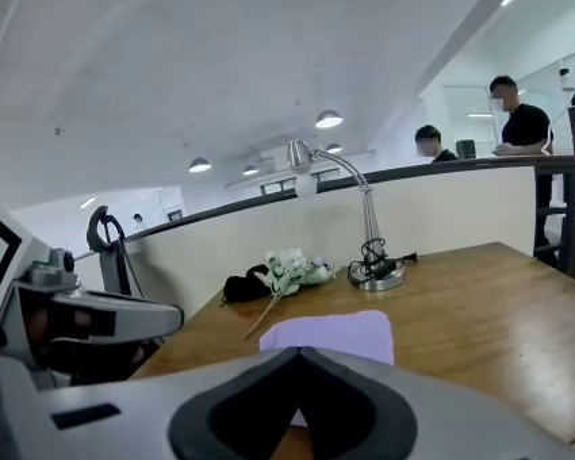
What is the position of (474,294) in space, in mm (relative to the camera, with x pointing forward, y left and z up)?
(319, -394, -129)

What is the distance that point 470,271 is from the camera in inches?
15.83

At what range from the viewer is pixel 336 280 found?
569 millimetres

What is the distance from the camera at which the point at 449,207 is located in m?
0.532

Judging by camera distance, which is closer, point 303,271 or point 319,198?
point 303,271

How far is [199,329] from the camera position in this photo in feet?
1.534

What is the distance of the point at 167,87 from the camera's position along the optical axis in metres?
2.766

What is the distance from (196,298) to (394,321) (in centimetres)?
79.6

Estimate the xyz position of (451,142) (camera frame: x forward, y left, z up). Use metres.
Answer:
(2.476, -2.463, 1.398)

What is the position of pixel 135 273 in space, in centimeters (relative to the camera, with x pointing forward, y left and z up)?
(92.3, 79.4, -21.3)

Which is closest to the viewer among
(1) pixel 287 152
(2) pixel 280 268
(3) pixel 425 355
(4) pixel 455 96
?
(3) pixel 425 355

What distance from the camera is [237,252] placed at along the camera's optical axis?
2.425 feet

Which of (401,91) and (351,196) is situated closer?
(351,196)

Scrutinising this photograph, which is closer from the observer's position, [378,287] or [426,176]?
[378,287]

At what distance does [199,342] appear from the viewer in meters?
0.410

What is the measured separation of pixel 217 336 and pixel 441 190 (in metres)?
0.750

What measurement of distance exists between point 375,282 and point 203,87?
401.0 centimetres

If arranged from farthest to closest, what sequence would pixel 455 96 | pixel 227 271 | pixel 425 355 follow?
pixel 455 96
pixel 227 271
pixel 425 355

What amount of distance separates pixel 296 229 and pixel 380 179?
1.015 ft

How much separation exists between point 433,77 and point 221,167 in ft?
15.977

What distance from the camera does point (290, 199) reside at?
0.659 meters

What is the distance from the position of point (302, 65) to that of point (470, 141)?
285.8 centimetres

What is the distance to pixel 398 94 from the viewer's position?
274.3 centimetres
